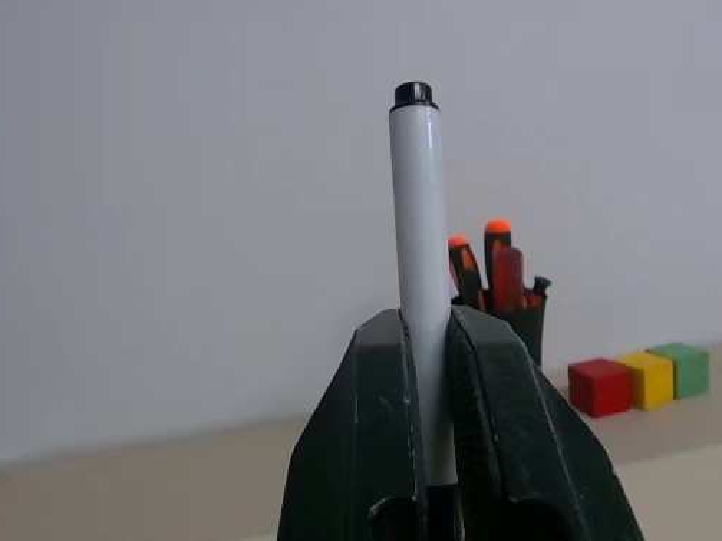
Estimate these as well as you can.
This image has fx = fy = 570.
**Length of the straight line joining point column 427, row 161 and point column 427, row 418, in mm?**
Approximately 42 mm.

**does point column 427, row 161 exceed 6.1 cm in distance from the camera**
Yes.

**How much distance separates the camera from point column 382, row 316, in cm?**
Maybe 9.3 cm.

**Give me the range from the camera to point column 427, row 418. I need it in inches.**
About 3.5 in.

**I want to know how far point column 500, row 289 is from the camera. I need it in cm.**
47.2 cm or so.

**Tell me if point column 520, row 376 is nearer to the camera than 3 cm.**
No.

